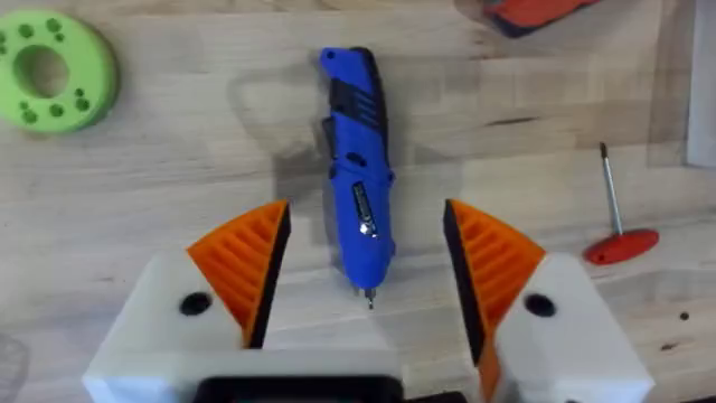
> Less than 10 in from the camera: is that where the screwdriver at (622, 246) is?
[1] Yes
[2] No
2
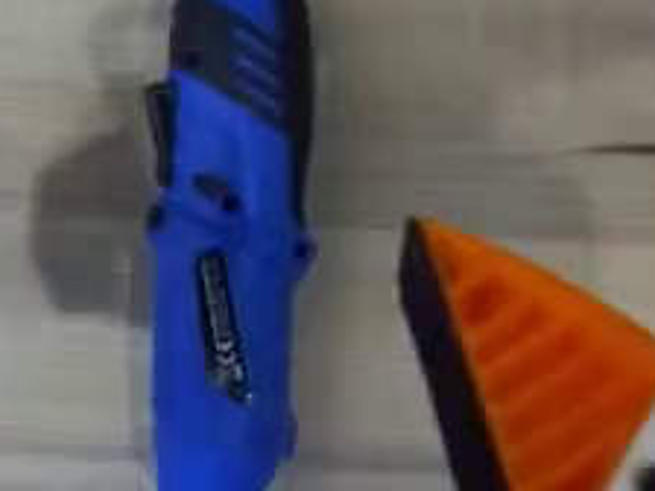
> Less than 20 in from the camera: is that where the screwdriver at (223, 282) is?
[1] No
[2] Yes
2
